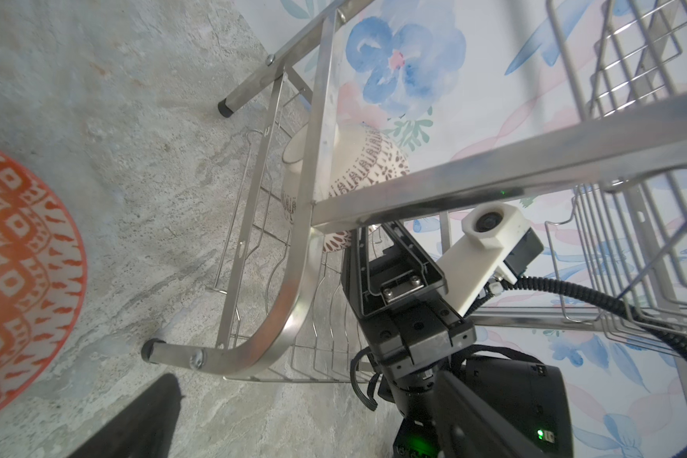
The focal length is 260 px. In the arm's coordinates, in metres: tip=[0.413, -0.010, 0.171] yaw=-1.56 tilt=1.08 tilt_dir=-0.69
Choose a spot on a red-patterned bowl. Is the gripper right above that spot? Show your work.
Red-patterned bowl: pixel (13, 262)
Going straight down, the gripper lands at: (136, 352)
Error right in the picture ≈ -0.072 m
Error up in the picture ≈ 0.050 m
Picture right, in the arm's axes = (cos(yaw), sin(yaw)) = (cos(-1.56), sin(-1.56)) = (0.011, -1.000)
Picture up, in the arm's axes = (-sin(yaw), cos(yaw)) = (1.000, 0.011)
Move = error right · picture right + error up · picture up = -0.072 · (0.011, -1.000) + 0.050 · (1.000, 0.011) = (0.049, 0.073) m
Target = tip + move = (0.413, -0.010) + (0.049, 0.073) = (0.462, 0.063) m
Distance to move = √(0.049² + 0.073²) = 0.088 m
Lined up (within 0.02 m)? 0.088 ≥ 0.02, so no
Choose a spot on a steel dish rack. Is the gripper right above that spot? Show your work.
Steel dish rack: pixel (618, 158)
Going straight down, the gripper lands at: (136, 352)
Error right in the picture ≈ 0.034 m
Error up in the picture ≈ 0.066 m
Picture right, in the arm's axes = (cos(yaw), sin(yaw)) = (cos(-1.56), sin(-1.56)) = (0.011, -1.000)
Picture up, in the arm's axes = (-sin(yaw), cos(yaw)) = (1.000, 0.011)
Move = error right · picture right + error up · picture up = 0.034 · (0.011, -1.000) + 0.066 · (1.000, 0.011) = (0.066, -0.033) m
Target = tip + move = (0.413, -0.010) + (0.066, -0.033) = (0.479, -0.043) m
Distance to move = √(0.066² + (-0.033)²) = 0.074 m
Lined up (within 0.02 m)? 0.074 ≥ 0.02, so no
